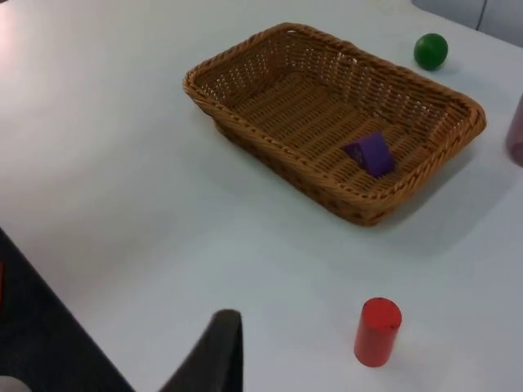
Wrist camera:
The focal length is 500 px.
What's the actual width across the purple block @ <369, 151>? 1.4 inches
